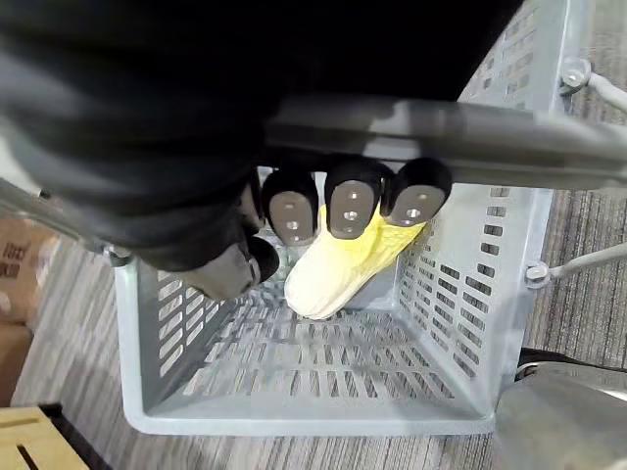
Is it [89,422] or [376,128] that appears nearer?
[376,128]

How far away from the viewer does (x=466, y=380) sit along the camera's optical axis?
0.242 metres

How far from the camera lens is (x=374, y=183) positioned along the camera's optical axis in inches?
3.19

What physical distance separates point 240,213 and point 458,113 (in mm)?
59

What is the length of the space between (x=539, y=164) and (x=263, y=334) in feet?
0.970

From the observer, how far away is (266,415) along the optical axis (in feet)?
0.712

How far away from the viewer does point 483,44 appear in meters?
0.058

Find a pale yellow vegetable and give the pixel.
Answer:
[337, 264]

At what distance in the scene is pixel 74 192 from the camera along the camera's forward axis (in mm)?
51

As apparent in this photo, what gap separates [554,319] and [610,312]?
0.090m

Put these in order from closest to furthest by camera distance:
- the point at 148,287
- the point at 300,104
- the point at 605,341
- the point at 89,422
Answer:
1. the point at 300,104
2. the point at 148,287
3. the point at 605,341
4. the point at 89,422

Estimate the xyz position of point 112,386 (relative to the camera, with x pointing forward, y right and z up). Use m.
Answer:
(0.804, -0.527, -0.381)

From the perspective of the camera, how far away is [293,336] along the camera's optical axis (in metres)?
0.331

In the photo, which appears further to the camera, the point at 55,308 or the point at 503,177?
the point at 55,308

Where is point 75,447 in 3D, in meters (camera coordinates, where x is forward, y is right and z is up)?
(0.798, -0.629, -0.552)

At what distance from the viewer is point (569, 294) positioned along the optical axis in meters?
0.537

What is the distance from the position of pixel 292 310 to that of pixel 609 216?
65.0 cm

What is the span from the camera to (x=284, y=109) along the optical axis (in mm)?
71
